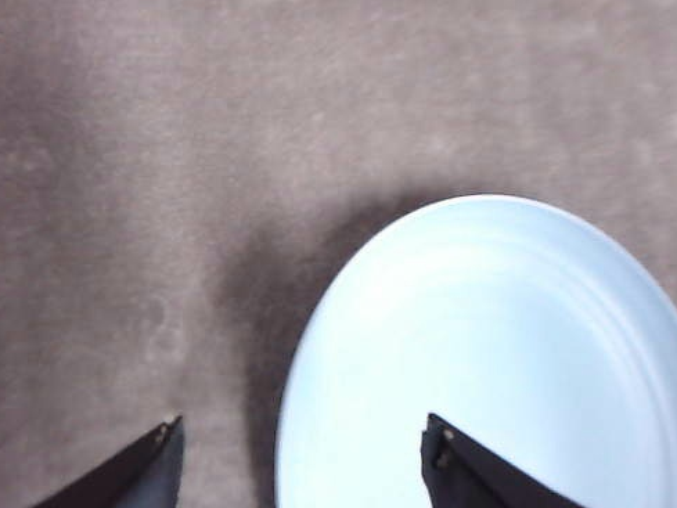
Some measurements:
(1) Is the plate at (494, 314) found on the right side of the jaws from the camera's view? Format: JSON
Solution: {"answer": true}
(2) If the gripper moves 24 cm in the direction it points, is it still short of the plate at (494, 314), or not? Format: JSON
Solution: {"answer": false}
